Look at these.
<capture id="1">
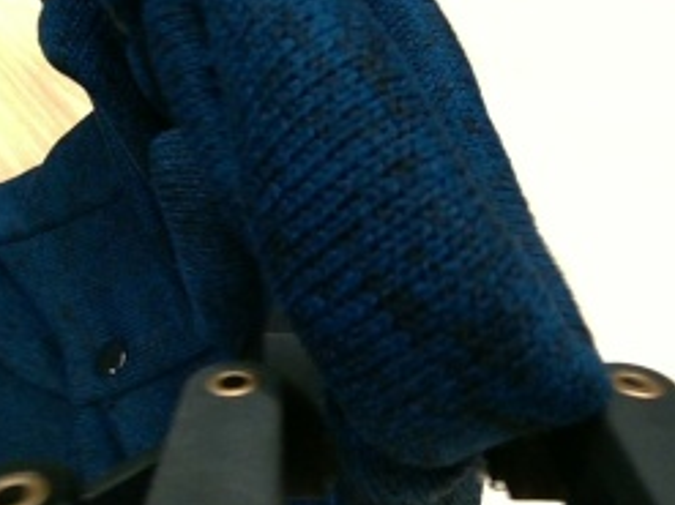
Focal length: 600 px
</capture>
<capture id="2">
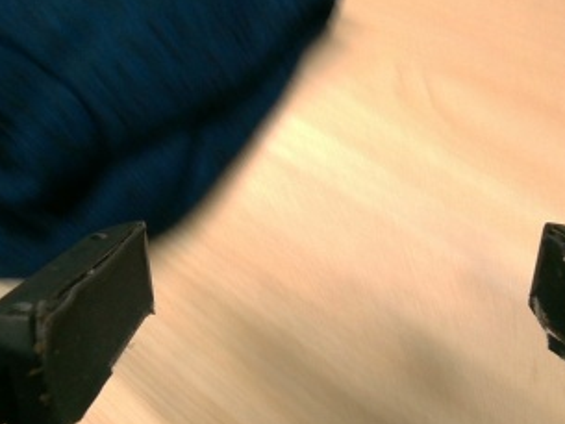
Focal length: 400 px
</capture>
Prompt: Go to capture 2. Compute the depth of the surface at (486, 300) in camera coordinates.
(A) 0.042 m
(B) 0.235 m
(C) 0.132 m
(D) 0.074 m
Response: C

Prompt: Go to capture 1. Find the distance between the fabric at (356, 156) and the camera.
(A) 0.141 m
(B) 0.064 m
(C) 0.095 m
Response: B

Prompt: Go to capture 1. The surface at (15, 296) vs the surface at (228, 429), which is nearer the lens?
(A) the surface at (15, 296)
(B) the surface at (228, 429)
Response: B

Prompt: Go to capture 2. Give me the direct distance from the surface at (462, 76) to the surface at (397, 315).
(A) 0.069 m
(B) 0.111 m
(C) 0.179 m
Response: B

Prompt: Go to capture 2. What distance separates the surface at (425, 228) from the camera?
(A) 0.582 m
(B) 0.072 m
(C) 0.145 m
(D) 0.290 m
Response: C

